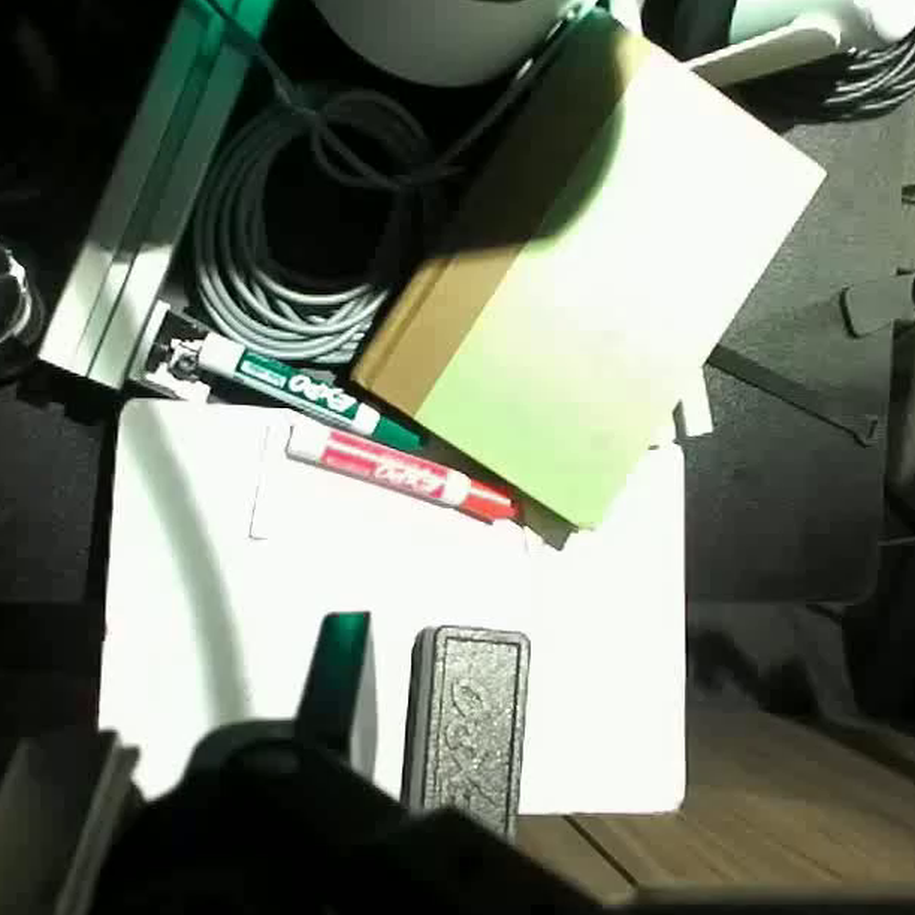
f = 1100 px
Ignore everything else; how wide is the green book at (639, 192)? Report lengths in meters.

0.147 meters wide.

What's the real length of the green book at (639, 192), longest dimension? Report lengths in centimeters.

It measures roughly 22.0 centimeters.

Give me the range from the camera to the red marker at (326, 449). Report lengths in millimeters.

It's 541 millimeters away.

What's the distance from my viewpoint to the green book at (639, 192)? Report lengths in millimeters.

Its depth is about 545 millimeters.

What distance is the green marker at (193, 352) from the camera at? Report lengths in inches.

21.1 inches, roughly.

